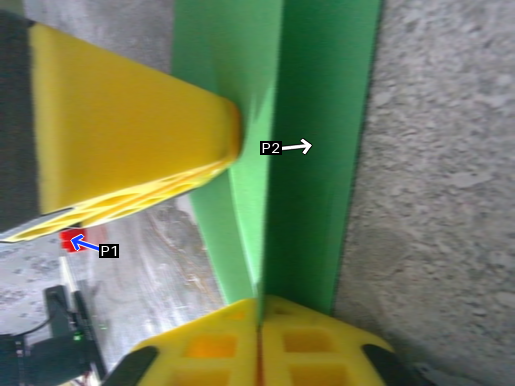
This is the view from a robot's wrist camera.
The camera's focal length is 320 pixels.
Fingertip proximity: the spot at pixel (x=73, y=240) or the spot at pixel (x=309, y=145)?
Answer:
The spot at pixel (x=309, y=145)
